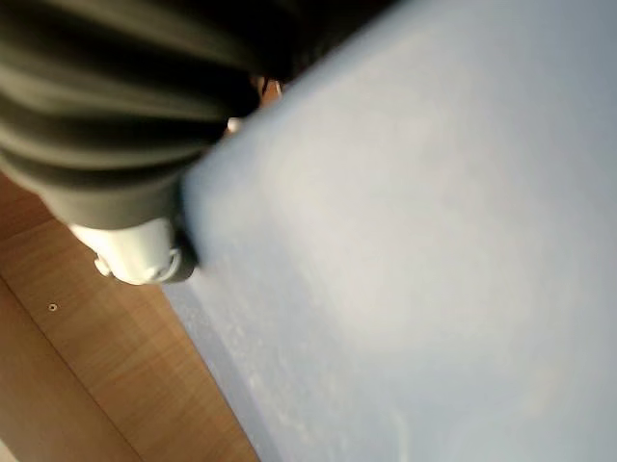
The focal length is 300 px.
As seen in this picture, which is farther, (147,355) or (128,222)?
(147,355)

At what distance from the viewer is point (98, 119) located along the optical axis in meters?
0.055

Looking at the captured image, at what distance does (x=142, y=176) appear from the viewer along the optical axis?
0.227 feet

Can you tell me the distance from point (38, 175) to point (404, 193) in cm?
7.5

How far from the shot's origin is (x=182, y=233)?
0.093 metres

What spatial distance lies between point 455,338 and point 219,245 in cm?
6.3

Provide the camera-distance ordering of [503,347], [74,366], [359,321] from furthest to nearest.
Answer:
[74,366], [359,321], [503,347]

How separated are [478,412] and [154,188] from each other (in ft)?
0.312

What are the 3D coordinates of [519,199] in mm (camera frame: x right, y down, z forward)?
(39, -8, 52)

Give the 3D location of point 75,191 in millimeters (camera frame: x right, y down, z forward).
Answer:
(-46, -12, 65)

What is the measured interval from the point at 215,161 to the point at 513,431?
9.1cm

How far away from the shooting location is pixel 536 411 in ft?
0.210

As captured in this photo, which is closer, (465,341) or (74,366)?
(465,341)

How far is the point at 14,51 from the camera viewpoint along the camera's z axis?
41mm

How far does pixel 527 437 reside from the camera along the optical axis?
6.8 centimetres

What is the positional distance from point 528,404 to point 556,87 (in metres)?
0.067

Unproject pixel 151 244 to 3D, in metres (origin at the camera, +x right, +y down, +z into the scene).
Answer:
(-0.040, -0.001, 0.086)

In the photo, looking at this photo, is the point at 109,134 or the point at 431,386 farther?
the point at 431,386

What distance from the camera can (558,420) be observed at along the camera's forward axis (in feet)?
0.201

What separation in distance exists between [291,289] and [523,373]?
53 millimetres

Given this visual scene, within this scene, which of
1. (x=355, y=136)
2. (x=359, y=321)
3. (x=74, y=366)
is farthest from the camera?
(x=74, y=366)

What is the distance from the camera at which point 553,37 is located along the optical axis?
26 mm

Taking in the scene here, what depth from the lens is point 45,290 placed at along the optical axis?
0.441 m
